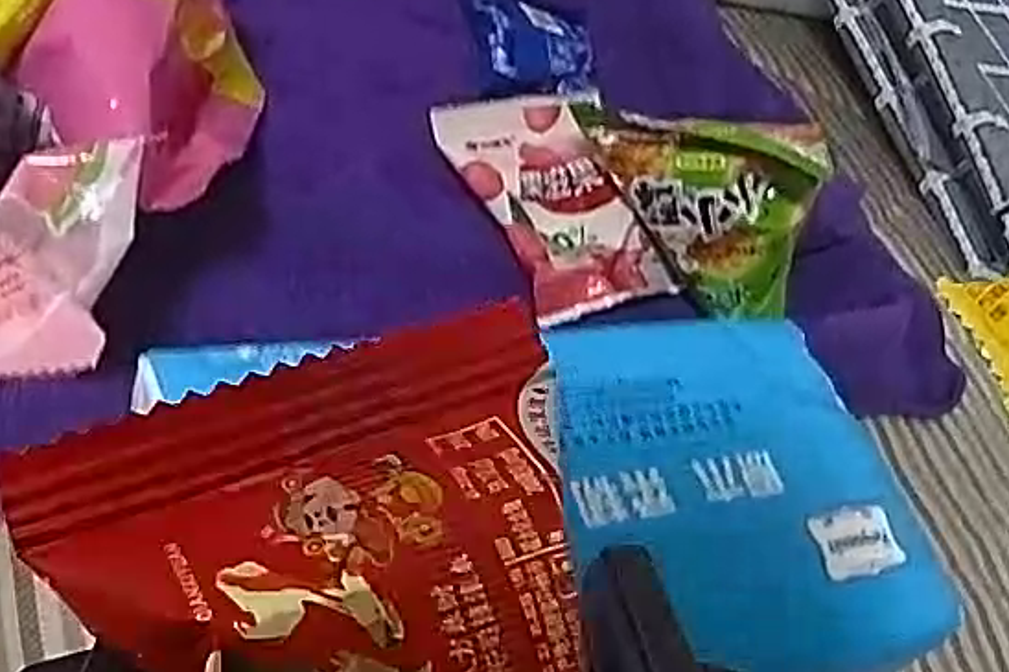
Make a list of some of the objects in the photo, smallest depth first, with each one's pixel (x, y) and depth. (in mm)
1. blue snack package: [164, 374]; 192 mm
2. green snack packet: [728, 205]; 292 mm
3. pink snack bag: [582, 251]; 312 mm

